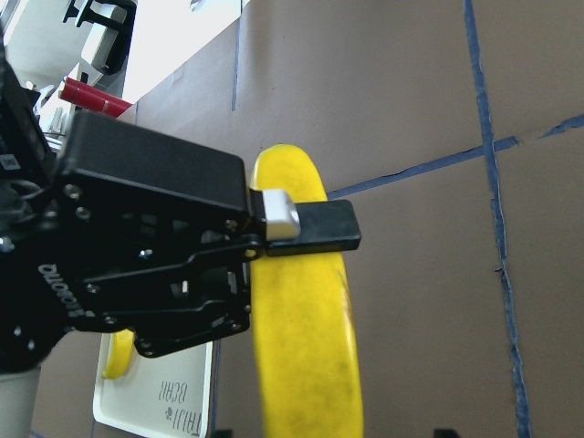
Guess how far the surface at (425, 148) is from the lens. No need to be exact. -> 17 in.
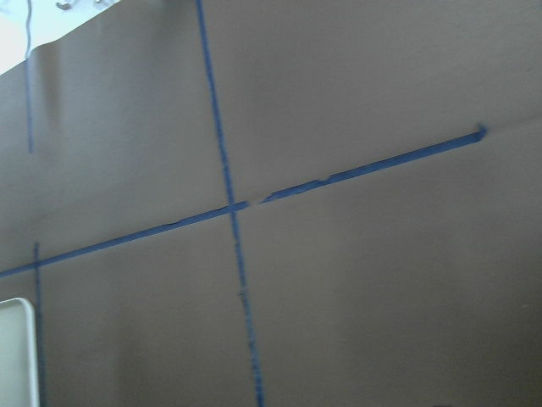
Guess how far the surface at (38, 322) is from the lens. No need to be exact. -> 26 in.
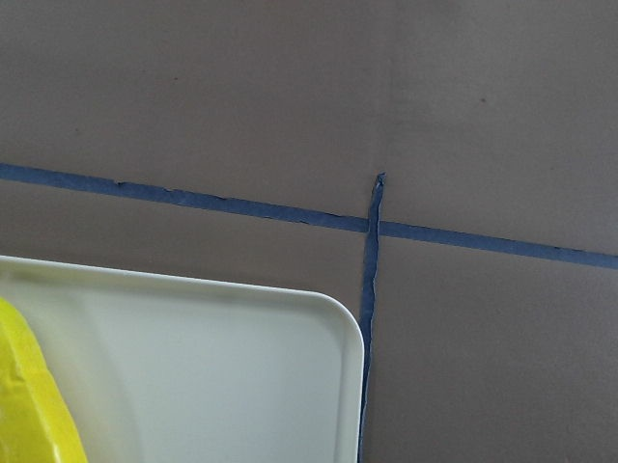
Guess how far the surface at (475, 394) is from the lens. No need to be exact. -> 11 in.
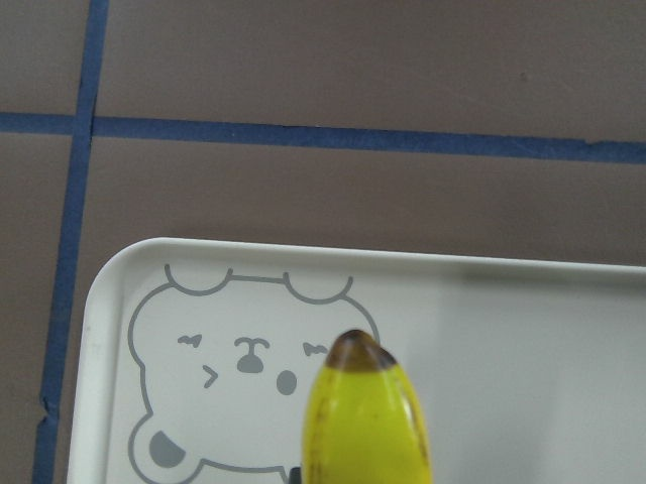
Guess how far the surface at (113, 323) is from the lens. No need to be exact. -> 8 in.
